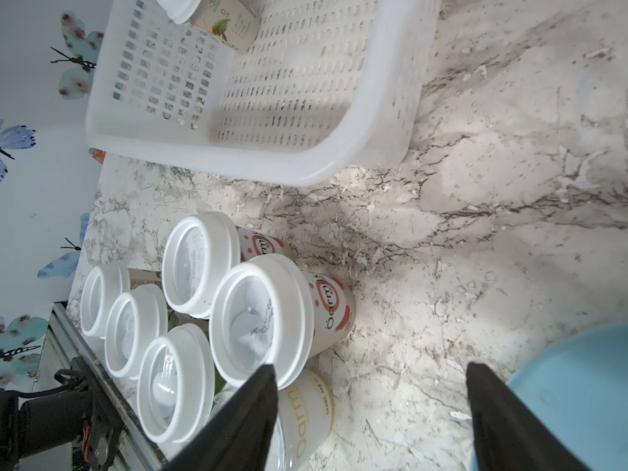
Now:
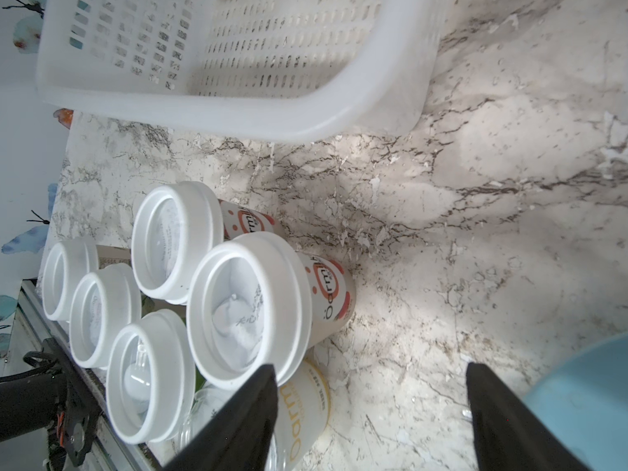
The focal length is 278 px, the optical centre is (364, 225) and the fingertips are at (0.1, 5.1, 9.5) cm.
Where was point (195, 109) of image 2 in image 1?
[218, 158]
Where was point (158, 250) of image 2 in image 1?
[184, 271]
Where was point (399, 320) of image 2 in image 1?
[393, 331]
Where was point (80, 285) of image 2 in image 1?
[116, 304]
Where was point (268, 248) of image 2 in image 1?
[277, 268]
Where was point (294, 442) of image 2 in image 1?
[300, 442]
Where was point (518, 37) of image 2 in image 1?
[487, 84]
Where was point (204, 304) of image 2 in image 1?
[223, 316]
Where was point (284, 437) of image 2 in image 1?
[291, 436]
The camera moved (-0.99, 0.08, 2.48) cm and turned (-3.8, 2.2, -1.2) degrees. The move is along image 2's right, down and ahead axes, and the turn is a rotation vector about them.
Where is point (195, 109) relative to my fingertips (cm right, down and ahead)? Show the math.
Same point in image 1: (218, 158)
Lens distortion: small
Without the rotation = (218, 158) rotated by (3.8, -2.2, 1.2) degrees = (203, 133)
Disparity in y = 133 − 109 = 24 px
Pixels from centre = 133 − 225 = -92 px
Depth = (focal length × move down − pixels from centre × move ahead) ÷ disparity = (278 × 0.08 − (-92) × 2.48) ÷ 24 = (22.24 − (-228.16)) ÷ 24 = 250.4 ÷ 24 = 10.4 cm
Right of the camera ≈ -6.4 cm
Down from the camera ≈ -4.1 cm
Offset = (right, down, depth) − fingertips = (-6.4, -4.1, 10.4) − (0.1, 5.1, 9.5) = (-6.5, -9.2, 0.9) cm
If I closed now, would that point be between the fingertips? no
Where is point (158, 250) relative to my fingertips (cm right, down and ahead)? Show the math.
Same point in image 1: (184, 271)
Lens distortion: small, but non-square pixels can throw off triangulation
Depth ≈ 17.5 cm
Right of the camera = (x − centre x) × depth ÷ focal length = (158 − 364) × 17.5 ÷ 278 = -13.0 cm
Down from the camera = (y − centre y) × depth ÷ focal length = (250 − 225) × 17.5 ÷ 278 = 1.6 cm
Offset = (right, down, depth) − fingertips = (-13.0, 1.6, 17.5) − (0.1, 5.1, 9.5) = (-13.1, -3.5, 8.0) cm
If I closed now, would that point be between the fingertips? no
